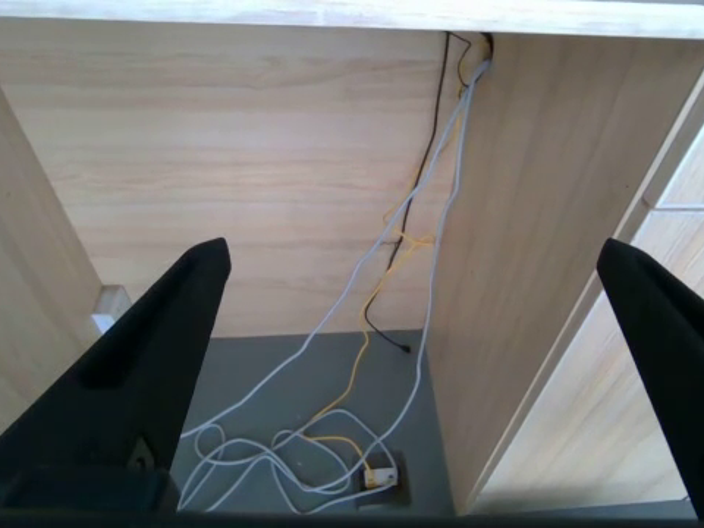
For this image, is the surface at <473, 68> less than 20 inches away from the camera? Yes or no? no
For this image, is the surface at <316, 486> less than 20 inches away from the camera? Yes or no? no
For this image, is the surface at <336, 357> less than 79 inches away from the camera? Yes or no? yes
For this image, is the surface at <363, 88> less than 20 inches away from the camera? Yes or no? no
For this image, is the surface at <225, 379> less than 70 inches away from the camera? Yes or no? yes
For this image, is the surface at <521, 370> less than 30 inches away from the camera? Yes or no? yes
